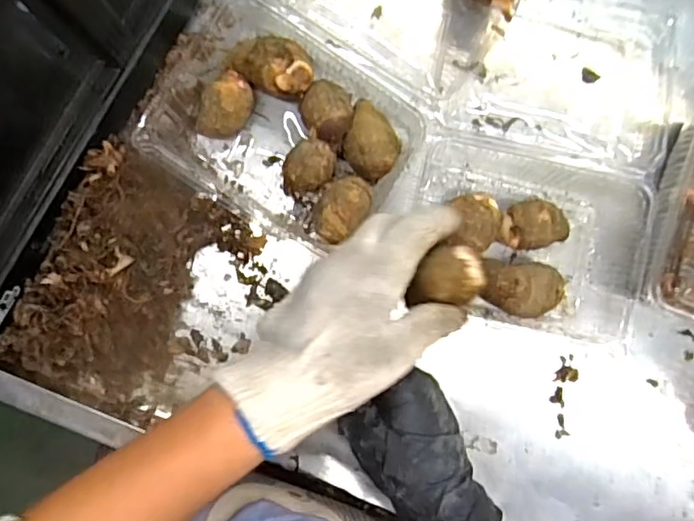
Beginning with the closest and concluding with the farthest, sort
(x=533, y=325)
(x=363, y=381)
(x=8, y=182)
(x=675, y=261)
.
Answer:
(x=363, y=381) < (x=8, y=182) < (x=675, y=261) < (x=533, y=325)

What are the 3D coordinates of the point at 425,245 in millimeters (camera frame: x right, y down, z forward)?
(43, -8, 315)

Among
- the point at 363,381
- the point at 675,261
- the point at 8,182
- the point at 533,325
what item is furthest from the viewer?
the point at 533,325

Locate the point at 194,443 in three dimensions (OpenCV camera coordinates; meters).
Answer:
(-0.075, 0.090, 0.284)

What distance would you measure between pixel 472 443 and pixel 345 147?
0.252m

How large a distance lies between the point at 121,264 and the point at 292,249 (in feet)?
0.402

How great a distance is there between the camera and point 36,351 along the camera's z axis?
401 mm

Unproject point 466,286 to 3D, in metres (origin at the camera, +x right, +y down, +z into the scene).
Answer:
(0.070, 0.015, 0.333)

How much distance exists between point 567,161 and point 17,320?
0.401 m

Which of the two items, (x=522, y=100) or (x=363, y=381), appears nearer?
(x=363, y=381)

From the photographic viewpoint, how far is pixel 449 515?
336 millimetres

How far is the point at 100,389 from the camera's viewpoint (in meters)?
0.435

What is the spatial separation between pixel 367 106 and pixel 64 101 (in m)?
0.199

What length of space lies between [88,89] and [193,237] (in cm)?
11.9

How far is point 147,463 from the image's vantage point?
283 mm

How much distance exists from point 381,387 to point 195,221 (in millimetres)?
203

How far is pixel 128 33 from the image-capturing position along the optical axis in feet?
1.212

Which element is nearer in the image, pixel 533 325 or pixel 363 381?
pixel 363 381

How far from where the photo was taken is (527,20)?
44.8 cm

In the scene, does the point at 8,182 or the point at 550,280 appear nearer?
the point at 8,182

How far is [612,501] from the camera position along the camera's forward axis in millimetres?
469

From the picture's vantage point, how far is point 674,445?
474 mm

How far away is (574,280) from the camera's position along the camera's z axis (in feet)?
1.506
